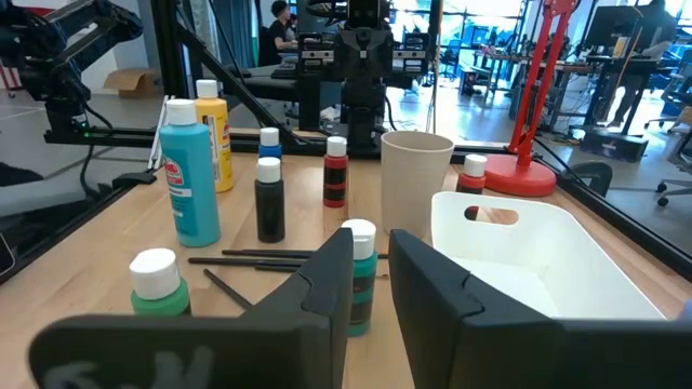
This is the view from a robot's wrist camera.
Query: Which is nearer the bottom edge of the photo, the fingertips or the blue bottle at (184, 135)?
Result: the fingertips
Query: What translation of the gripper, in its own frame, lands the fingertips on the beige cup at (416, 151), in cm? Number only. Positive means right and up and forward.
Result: [+7.3, -3.8, +29.8]
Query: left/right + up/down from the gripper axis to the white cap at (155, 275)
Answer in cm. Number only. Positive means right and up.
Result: [-11.2, -5.1]
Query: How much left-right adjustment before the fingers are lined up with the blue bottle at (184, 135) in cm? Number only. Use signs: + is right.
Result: -16.8
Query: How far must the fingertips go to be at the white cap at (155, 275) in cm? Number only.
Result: 14.0
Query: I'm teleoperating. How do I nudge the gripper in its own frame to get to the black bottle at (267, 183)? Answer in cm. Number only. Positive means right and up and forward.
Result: [-9.5, -6.8, +27.5]
